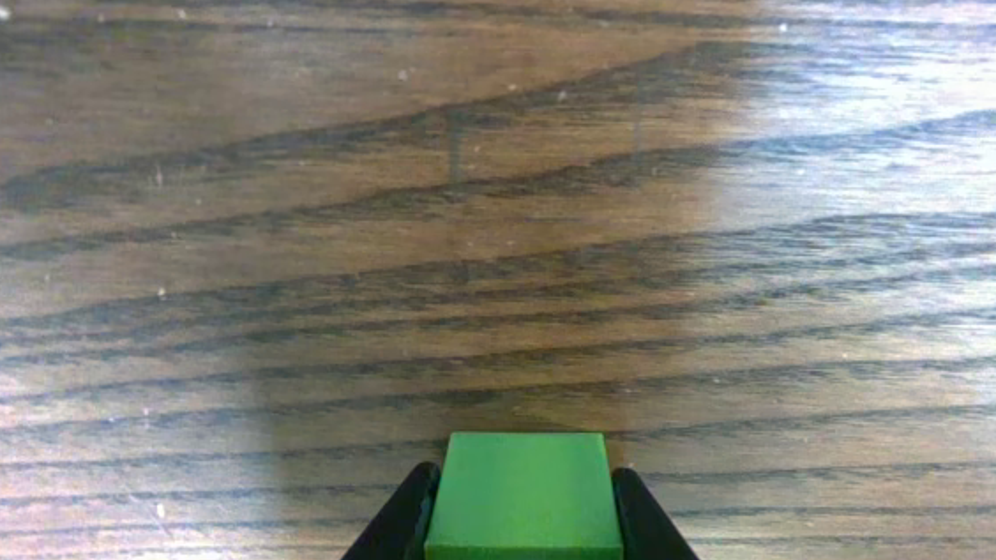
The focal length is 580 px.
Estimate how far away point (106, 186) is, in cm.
8.7
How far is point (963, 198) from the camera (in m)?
0.080
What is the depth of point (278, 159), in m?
0.084
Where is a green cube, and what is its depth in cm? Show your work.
Location: (521, 541)
Edge pixels: (430, 532), (618, 532)
Size in pixels = 618 - 430 = 188 px
Actual size ≈ 2.5 cm
Distance = focal length · actual size / size in pixels = 580 · 2.5 / 188 = 7.7 cm
